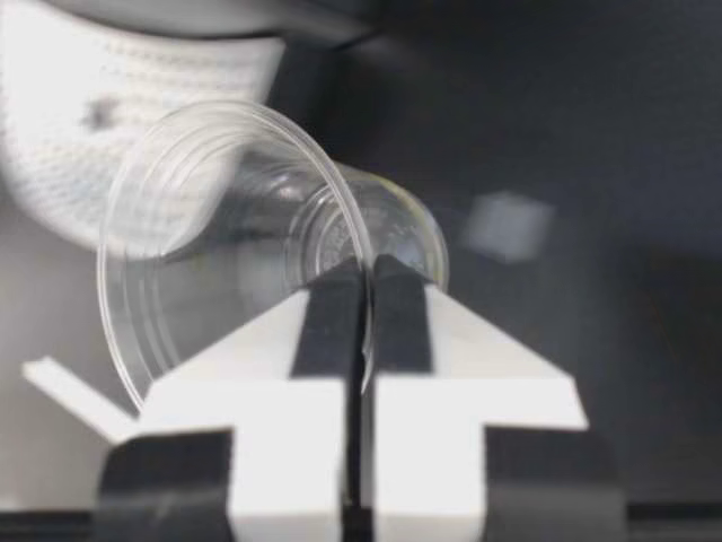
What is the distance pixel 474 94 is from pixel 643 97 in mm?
55

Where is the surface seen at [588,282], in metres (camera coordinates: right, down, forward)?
(0.070, 0.000, 0.218)

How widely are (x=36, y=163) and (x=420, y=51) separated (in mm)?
208

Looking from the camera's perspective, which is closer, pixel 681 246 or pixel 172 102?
pixel 681 246

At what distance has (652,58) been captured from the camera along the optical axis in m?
0.21

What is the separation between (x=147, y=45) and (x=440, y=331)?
0.26m

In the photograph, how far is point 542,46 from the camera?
225 mm

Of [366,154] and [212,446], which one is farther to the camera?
[366,154]

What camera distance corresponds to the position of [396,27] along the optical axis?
0.26 meters

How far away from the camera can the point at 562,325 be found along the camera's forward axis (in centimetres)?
22.3

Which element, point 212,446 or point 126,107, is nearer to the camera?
point 212,446

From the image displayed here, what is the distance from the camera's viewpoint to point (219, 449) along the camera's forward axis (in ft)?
0.21

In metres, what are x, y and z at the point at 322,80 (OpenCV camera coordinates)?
(-0.013, -0.073, 0.261)

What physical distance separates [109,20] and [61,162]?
0.07 metres

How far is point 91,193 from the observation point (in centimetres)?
32.8

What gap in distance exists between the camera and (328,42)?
0.834ft

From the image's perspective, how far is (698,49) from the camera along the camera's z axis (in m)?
0.20
